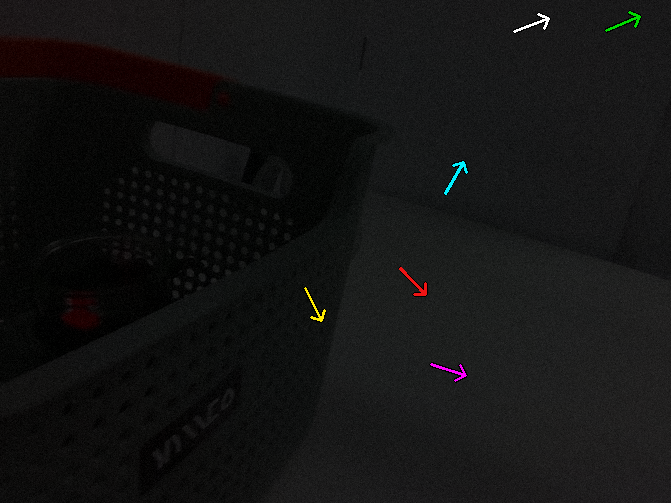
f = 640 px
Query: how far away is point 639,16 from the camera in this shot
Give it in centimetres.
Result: 74.7 cm
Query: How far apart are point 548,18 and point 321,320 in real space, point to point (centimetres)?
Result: 61.4 cm
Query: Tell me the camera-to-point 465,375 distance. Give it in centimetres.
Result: 49.0 cm
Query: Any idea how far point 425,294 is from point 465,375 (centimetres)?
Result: 14.0 cm
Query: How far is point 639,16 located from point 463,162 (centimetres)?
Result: 26.4 cm
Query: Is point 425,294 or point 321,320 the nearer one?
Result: Point 321,320
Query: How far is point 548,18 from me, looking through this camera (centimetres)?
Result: 78.2 cm
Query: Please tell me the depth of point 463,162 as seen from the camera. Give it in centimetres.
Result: 87.4 cm
